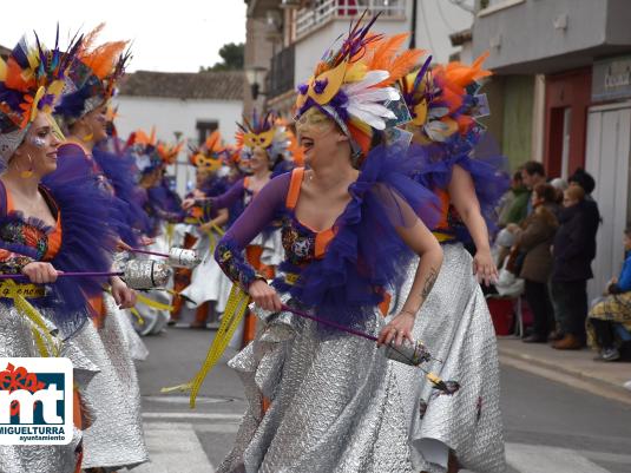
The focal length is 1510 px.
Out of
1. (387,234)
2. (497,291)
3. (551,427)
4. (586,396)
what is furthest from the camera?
(497,291)

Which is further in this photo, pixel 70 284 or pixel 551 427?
pixel 551 427

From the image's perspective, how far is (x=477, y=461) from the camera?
24.8 ft

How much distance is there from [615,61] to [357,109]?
12832mm

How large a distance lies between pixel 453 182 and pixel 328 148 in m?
2.09

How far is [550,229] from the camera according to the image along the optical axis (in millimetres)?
16657

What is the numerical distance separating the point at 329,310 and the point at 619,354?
9.36 metres

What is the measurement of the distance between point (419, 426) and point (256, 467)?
5.82 feet

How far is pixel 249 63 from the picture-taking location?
67874 millimetres

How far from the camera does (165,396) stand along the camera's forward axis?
1116cm

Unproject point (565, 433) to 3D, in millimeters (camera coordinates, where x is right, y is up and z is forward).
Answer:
(1690, -1331, 10235)

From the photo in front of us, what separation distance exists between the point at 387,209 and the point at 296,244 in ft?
1.32

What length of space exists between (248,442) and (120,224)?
1541 mm

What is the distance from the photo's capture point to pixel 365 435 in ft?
18.5

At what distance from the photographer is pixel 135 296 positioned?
281 inches

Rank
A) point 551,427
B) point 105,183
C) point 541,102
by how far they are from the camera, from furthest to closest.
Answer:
1. point 541,102
2. point 551,427
3. point 105,183

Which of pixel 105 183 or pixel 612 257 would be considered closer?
pixel 105 183

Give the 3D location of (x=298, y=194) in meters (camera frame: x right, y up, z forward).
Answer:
(-0.07, 0.17, 6.00)

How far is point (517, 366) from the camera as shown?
14.9 metres

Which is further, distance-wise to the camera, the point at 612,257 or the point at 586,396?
the point at 612,257

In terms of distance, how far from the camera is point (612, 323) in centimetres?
1459

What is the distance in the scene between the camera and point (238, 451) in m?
6.09

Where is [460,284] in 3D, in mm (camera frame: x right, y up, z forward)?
(753, -251, 7856)
